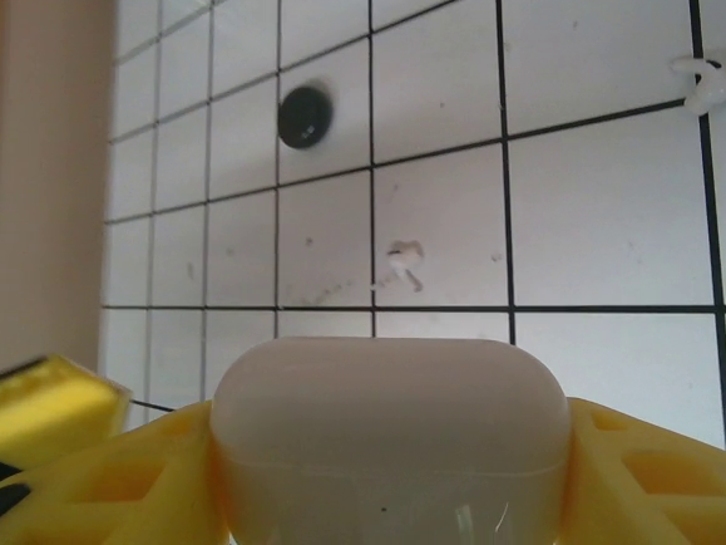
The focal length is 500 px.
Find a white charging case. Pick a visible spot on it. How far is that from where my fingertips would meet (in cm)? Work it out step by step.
Where the fingertips would meet: pixel (390, 431), depth ≈ 9.3 cm
White charging case: pixel (356, 441), depth ≈ 7.0 cm
Forward = object depth - fingertip depth = 7.0 - 9.3 = -2.3 cm
Right of the fingertips ≈ -0.5 cm
Down from the fingertips ≈ -0.7 cm
Total distance = sqrt(forward^2 + right^2 + down^2) = sqrt((-2.3)^2 + (-0.5)^2 + (-0.7)^2) = 2.5 cm
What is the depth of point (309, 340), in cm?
8.0
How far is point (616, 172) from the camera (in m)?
0.254
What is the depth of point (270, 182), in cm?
41.8
